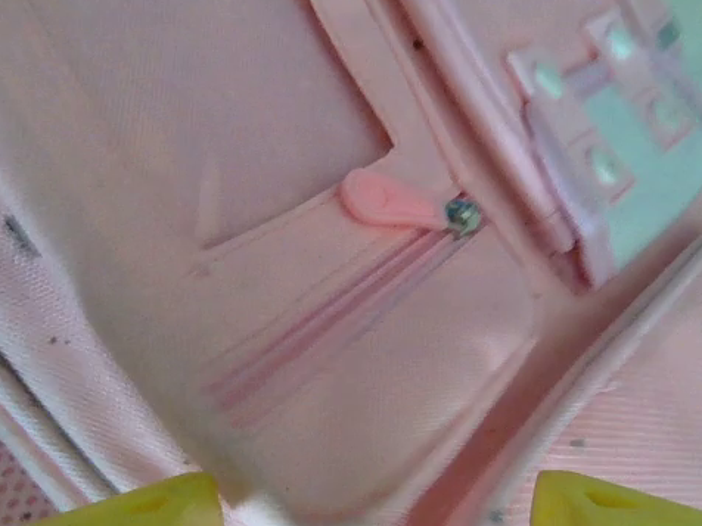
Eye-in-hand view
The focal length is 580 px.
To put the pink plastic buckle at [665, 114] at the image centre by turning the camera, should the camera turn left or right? right
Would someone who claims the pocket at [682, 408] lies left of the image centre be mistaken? yes
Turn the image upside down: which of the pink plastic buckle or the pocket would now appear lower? the pink plastic buckle
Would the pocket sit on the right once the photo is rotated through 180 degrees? no
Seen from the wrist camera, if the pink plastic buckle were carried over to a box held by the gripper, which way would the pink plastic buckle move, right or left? left
